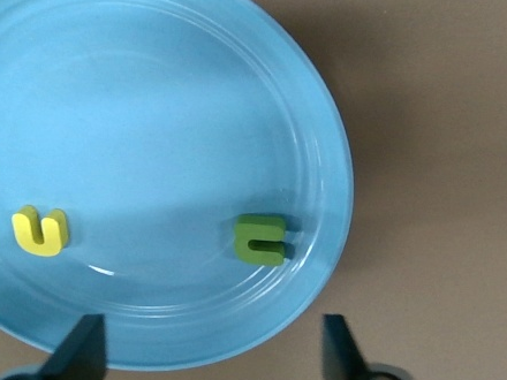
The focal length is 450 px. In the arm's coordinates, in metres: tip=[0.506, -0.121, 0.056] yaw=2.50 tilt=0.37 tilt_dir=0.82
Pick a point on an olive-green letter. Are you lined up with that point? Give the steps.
Olive-green letter: at (262, 238)
Going straight down, the gripper lands at: (224, 242)
Gap right in the image ~ 0.017 m
Gap up in the image ~ 0.007 m
Image right, in the arm's axes = (cos(yaw), sin(yaw)) = (cos(2.50), sin(2.50)) = (-0.801, 0.598)
Image up, in the arm's axes = (-sin(yaw), cos(yaw)) = (-0.598, -0.801)
Move = gap right * image right + gap up * image up = 0.017 * (-0.801, 0.598) + 0.007 * (-0.598, -0.801) = (-0.018, 0.005) m
Goal = tip + move = (0.506, -0.121) + (-0.018, 0.005) = (0.488, -0.116) m
Length of the move = sqrt((-0.018)**2 + 0.005**2) = 0.019 m
Lined up (within 0.02 m)? 0.019 < 0.02, so yes
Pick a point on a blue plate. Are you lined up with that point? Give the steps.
Blue plate: at (125, 111)
Going straight down, the gripper lands at: (224, 242)
Gap right in the image ~ -0.041 m
Gap up in the image ~ 0.064 m
Image right, in the arm's axes = (cos(yaw), sin(yaw)) = (cos(2.50), sin(2.50)) = (-0.801, 0.598)
Image up, in the arm's axes = (-sin(yaw), cos(yaw)) = (-0.598, -0.801)
Move = gap right * image right + gap up * image up = -0.041 * (-0.801, 0.598) + 0.064 * (-0.598, -0.801) = (-0.005, -0.076) m
Goal = tip + move = (0.506, -0.121) + (-0.005, -0.076) = (0.501, -0.197) m
Length of the move = sqrt((-0.005)**2 + (-0.076)**2) = 0.076 m
Lined up (within 0.02 m)? 0.076 >= 0.02, so no
